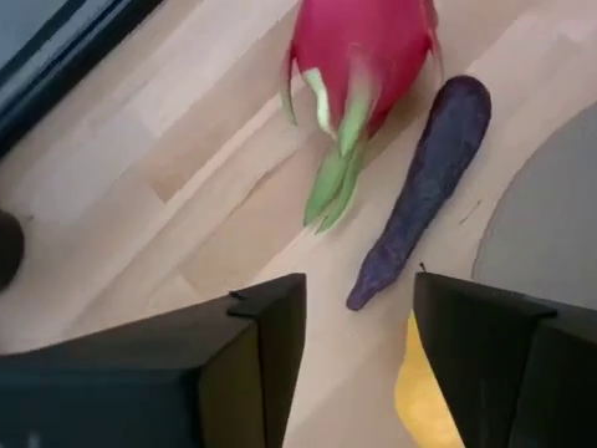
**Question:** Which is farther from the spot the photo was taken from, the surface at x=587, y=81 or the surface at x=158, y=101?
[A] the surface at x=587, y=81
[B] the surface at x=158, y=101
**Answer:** B

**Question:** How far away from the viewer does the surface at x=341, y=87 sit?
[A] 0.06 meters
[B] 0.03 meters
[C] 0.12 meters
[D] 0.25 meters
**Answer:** D

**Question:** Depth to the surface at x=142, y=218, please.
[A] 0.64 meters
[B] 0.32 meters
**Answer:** B

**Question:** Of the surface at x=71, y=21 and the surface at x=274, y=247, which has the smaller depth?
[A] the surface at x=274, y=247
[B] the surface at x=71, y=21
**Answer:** A

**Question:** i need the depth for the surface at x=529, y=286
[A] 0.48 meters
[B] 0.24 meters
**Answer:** B

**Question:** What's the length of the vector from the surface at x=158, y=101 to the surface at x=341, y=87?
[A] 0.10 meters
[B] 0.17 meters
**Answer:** B

